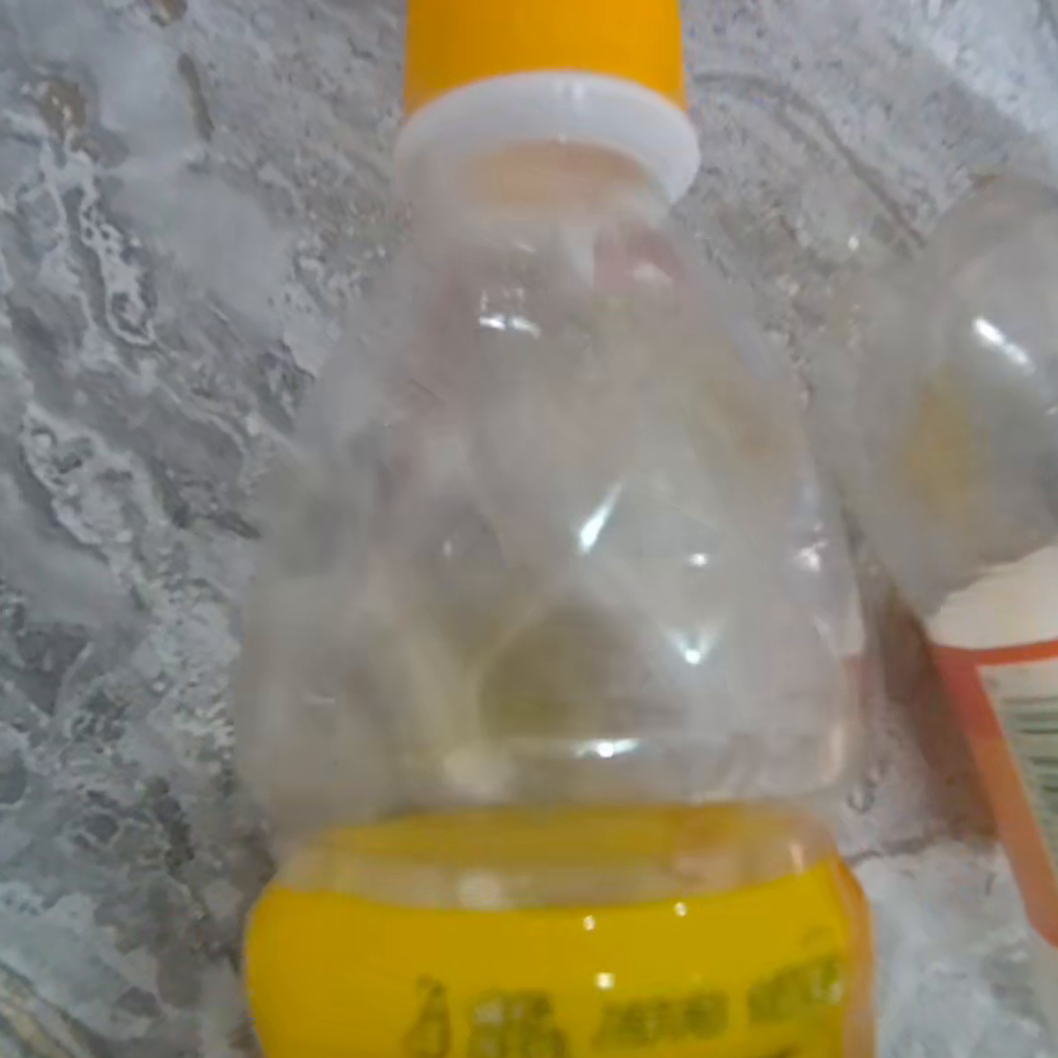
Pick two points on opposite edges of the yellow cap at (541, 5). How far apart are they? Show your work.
Physical span ≈ 2.7 cm
Edge pixels: (407, 9), (676, 3)
Span in pixels = √((676 − 407)² + (9 − 3)²) = 269 px
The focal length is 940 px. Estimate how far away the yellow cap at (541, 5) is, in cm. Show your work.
Distance = focal length × physical span / span in pixels = 940 × 2.7 / 269 = 9.4 cm
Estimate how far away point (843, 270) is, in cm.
15.1
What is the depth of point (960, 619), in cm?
12.0
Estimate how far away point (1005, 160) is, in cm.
16.1
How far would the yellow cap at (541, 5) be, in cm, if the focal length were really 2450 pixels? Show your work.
Distance = focal length × physical span / span in pixels = 2450 × 2.7 / 269 = 24.6 cm
